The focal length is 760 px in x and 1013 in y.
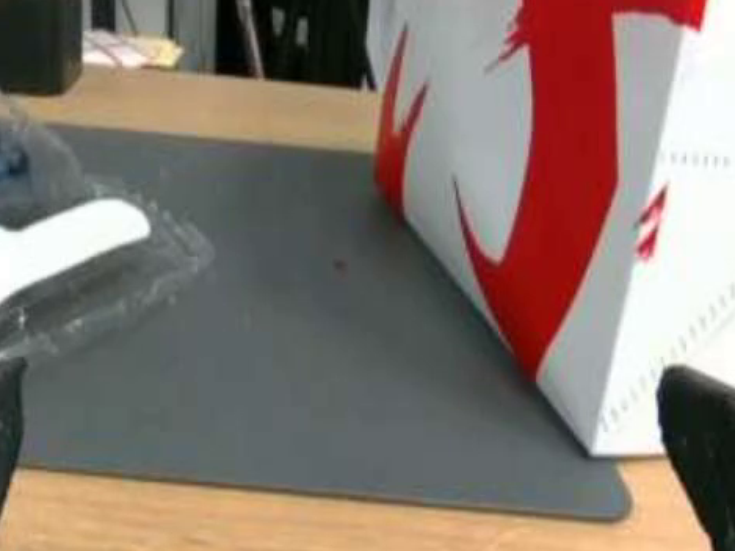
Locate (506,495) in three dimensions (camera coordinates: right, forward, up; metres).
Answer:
(0.050, 0.284, -0.061)

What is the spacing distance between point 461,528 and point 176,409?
119 millimetres

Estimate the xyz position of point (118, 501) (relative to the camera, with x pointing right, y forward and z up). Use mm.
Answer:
(-85, 249, -58)

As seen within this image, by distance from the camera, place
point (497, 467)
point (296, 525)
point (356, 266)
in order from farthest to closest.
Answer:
point (356, 266), point (497, 467), point (296, 525)

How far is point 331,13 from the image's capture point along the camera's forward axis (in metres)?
2.017

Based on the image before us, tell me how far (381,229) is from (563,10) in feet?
0.705

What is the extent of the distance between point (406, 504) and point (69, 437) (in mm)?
127

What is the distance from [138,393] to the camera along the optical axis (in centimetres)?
30.8

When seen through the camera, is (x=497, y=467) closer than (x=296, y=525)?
No

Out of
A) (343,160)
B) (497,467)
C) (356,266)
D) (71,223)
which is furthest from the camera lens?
(343,160)

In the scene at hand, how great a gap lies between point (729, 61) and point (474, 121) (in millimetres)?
127

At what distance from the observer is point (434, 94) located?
412 millimetres

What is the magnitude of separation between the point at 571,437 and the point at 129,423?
0.179m

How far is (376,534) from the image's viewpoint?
25.5cm

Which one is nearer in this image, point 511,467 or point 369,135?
point 511,467

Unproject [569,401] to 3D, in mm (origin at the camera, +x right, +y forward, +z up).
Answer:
(78, 309, -38)

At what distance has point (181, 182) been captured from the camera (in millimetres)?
537

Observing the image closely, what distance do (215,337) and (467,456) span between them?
128mm

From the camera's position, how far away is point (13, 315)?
33.5 cm

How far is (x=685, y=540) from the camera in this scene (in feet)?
0.913

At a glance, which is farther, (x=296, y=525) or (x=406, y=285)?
(x=406, y=285)

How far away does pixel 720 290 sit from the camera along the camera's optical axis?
288 mm

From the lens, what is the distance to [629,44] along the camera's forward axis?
0.281 metres
